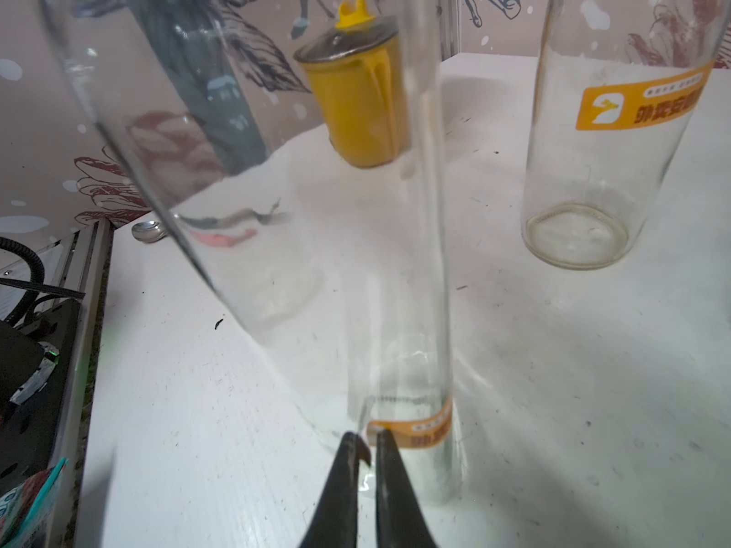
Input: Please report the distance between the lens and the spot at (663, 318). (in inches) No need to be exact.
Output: 7 in.
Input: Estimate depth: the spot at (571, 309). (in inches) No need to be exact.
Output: 8 in.
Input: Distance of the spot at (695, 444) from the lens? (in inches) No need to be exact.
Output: 6 in.
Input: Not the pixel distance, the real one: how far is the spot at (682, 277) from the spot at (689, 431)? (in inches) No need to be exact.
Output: 4 in.
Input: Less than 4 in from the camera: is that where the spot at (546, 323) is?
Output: No.
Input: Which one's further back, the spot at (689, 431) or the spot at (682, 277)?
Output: The spot at (682, 277).
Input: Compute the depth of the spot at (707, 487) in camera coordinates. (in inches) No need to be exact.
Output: 5 in.
